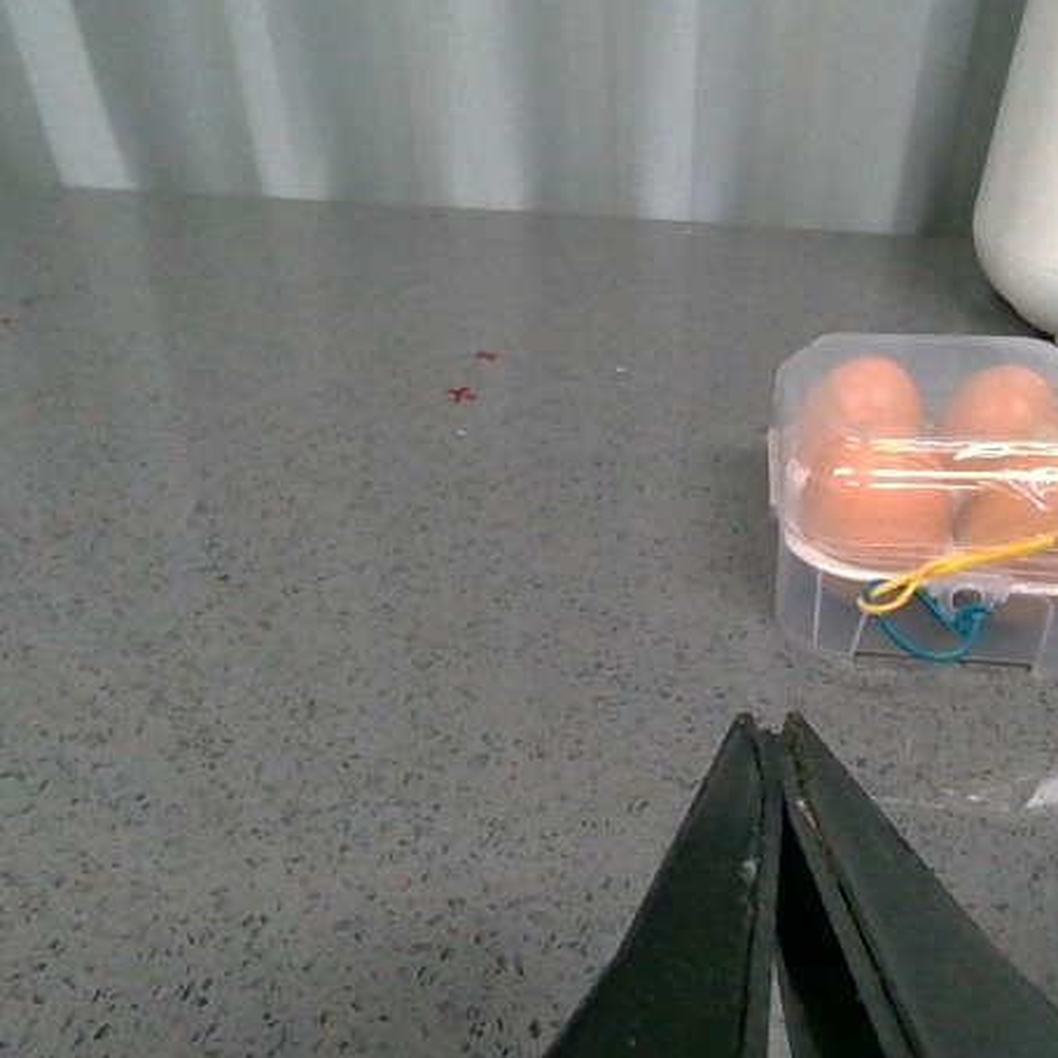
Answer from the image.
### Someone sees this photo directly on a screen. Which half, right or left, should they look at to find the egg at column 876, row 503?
right

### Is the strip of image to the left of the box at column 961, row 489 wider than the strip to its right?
yes

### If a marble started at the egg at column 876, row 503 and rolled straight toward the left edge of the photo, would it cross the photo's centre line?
yes

